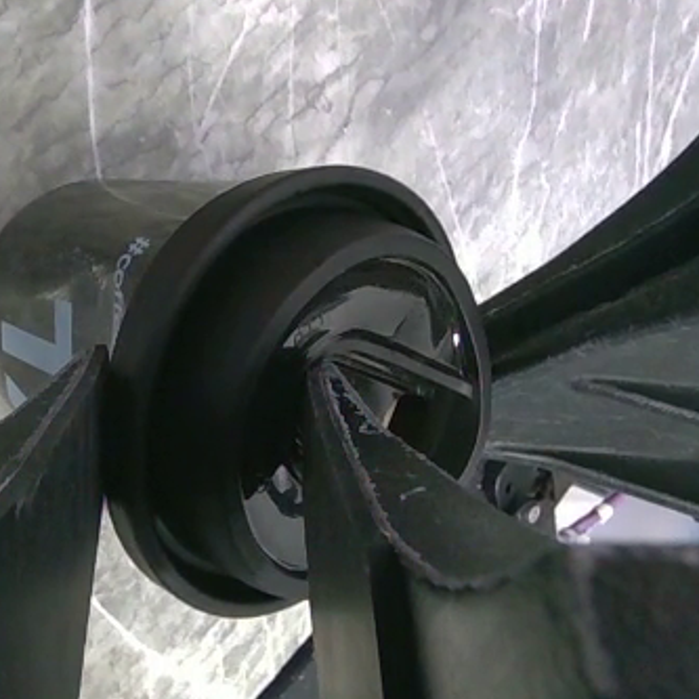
Query: Is it false that the black lid at [202, 297] sits left of the photo's centre?
Result: No.
Query: To centre the short dark cup at [49, 280] in the next shot, should the wrist yaw left or right?
Result: Left.
Query: Which side of the short dark cup at [49, 280] needs a block so the black lid at [202, 297] can't slide sideways into it, left or right, from the camera's view?
Result: Right.
